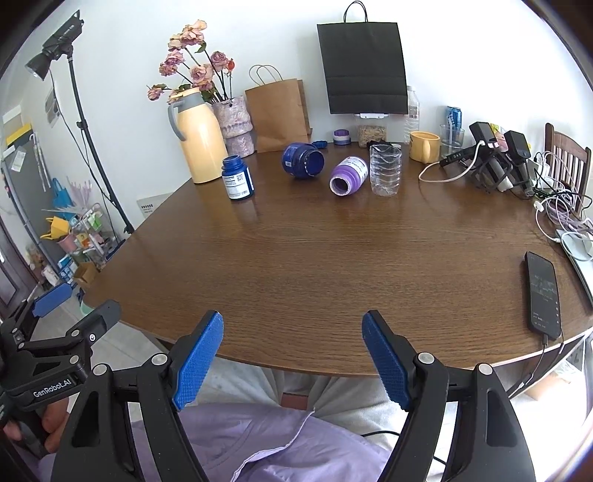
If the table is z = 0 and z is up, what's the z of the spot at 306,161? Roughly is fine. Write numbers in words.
Six centimetres
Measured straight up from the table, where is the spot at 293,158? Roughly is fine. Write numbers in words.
Six centimetres
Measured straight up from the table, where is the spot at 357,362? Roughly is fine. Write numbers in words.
Zero centimetres
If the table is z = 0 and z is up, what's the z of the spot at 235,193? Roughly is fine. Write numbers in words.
Two centimetres
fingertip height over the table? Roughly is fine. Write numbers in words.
Eleven centimetres
